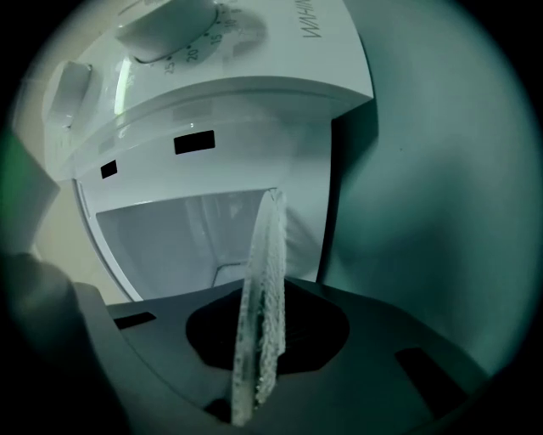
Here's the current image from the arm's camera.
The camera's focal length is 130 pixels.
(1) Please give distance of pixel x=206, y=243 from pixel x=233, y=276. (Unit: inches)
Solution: Straight line: 5.2 inches.
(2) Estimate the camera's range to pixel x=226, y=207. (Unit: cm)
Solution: It's about 33.9 centimeters away.
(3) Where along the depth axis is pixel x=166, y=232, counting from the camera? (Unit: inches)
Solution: It's roughly 8.4 inches from the lens.
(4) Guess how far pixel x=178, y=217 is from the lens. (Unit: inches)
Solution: I'd estimate 9.8 inches.
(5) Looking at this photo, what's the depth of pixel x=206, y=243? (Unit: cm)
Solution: I'd estimate 33.9 centimeters.
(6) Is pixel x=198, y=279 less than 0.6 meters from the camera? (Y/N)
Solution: Y
